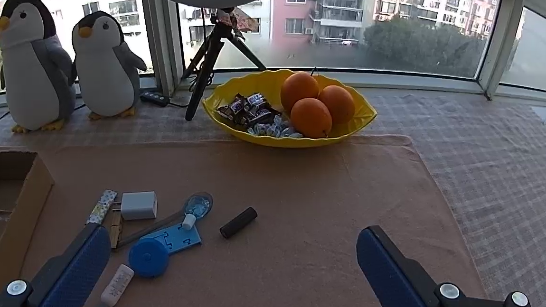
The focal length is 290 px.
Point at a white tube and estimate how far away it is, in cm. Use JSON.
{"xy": [124, 275], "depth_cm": 30.3}
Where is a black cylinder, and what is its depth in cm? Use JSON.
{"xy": [237, 223], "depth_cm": 36.4}
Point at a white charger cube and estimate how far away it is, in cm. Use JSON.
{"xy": [136, 204], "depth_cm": 37.8}
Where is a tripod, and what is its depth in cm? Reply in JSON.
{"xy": [211, 48], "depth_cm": 50.1}
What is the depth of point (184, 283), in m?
0.314
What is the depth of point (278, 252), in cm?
34.3
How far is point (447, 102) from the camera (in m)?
0.601
